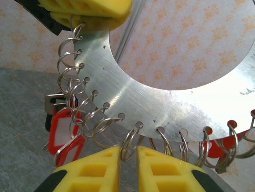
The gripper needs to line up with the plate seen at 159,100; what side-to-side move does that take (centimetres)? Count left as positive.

-1.6

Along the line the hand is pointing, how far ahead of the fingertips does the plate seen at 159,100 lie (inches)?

0.2

